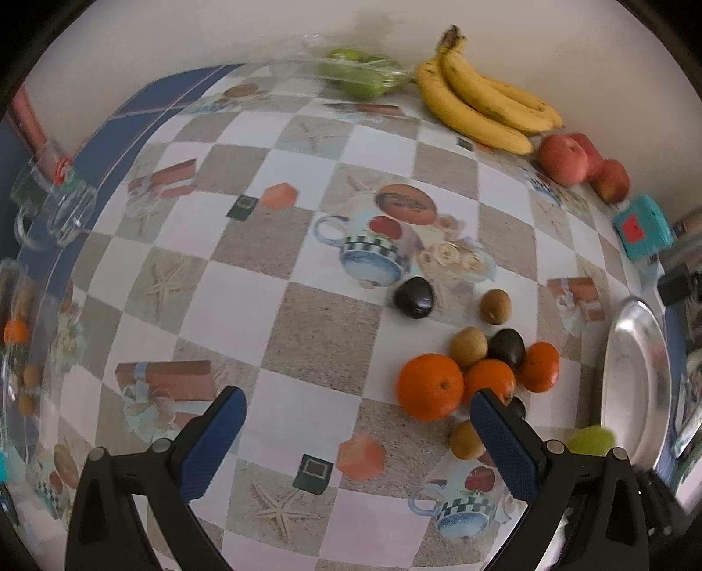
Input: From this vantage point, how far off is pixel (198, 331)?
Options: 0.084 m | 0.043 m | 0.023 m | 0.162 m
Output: 0.162 m
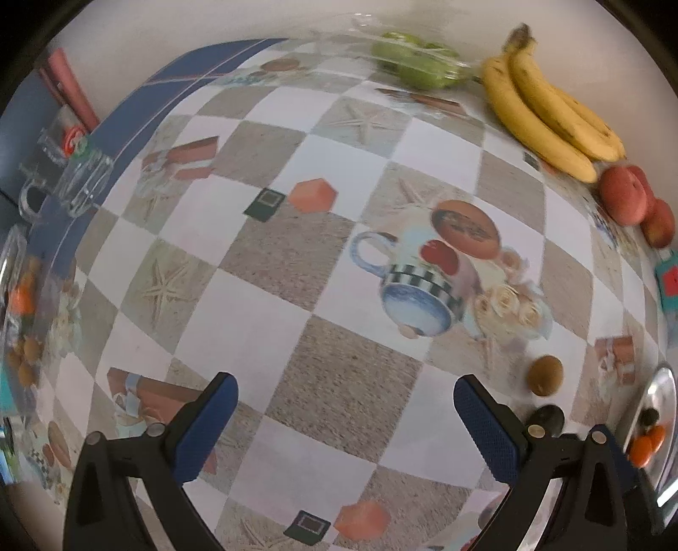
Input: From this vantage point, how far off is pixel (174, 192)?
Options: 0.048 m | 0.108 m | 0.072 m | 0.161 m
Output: 0.161 m
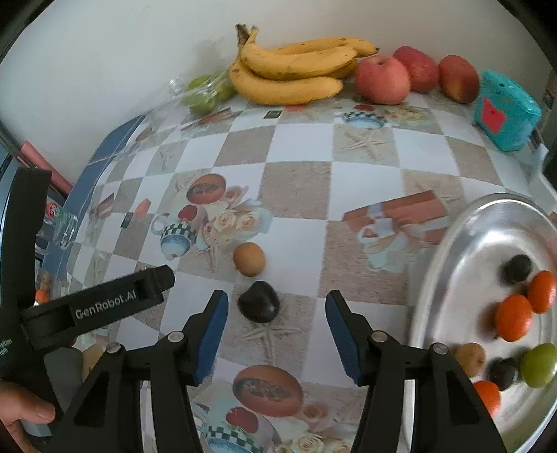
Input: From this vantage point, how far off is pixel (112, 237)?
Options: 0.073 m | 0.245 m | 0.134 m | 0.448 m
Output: 0.245 m
